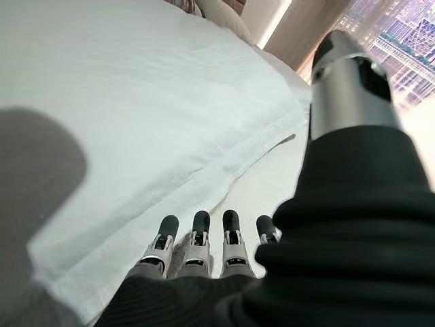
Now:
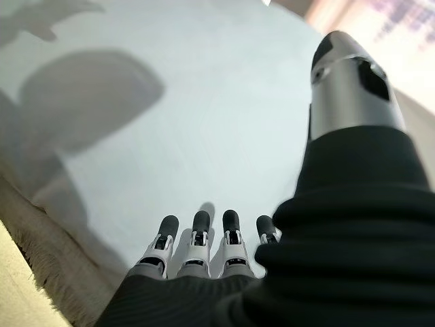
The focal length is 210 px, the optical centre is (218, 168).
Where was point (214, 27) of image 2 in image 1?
[151, 55]
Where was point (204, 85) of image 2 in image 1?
[105, 96]
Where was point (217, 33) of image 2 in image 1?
[151, 59]
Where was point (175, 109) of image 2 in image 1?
[62, 110]
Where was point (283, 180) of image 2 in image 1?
[144, 190]
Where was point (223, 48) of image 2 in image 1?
[147, 71]
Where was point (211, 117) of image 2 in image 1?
[94, 123]
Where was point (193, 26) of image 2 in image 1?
[129, 50]
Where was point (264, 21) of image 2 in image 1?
[210, 60]
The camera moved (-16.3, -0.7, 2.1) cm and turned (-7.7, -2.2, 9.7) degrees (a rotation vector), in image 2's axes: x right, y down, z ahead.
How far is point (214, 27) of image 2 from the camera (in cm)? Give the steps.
In image 1: (151, 55)
Lens distortion: small
Without the rotation = (151, 55) rotated by (7.7, 2.2, -9.7) degrees = (133, 31)
Disparity in x = 133 - 214 = -81 px
Pixels from centre = 133 - 218 = -85 px
Depth = (focal length × move right - pixels from centre × move ahead) / disparity = (210 × (-16.3) - (-85) × 2.1) / (-81) = (-3423 - (-178.5)) / (-81) = -3244.5 / (-81) = 40.1 cm
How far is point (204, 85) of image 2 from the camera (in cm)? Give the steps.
In image 1: (105, 96)
Lens distortion: small
Without the rotation = (105, 96) rotated by (7.7, 2.2, -9.7) degrees = (97, 85)
Disparity in x = 97 - 204 = -107 px
Pixels from centre = 97 - 218 = -121 px
Depth = (focal length × move right - pixels from centre × move ahead) / disparity = (210 × (-16.3) - (-121) × 2.1) / (-107) = (-3423 - (-254.1)) / (-107) = -3168.9 / (-107) = 29.6 cm
